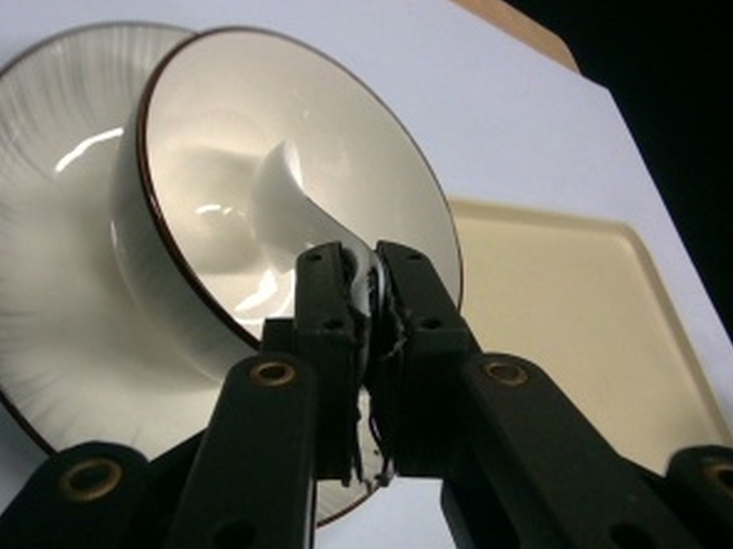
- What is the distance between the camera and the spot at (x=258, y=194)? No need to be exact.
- The spot at (x=258, y=194) sits about 168 millimeters away.
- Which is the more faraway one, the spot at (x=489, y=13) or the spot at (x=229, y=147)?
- The spot at (x=489, y=13) sits farther back.
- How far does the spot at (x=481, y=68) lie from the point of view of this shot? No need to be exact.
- Estimated at 476 millimeters.
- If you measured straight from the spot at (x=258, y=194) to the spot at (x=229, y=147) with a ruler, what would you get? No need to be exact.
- About 18 millimeters apart.
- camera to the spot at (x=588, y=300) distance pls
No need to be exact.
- That's 435 millimeters.
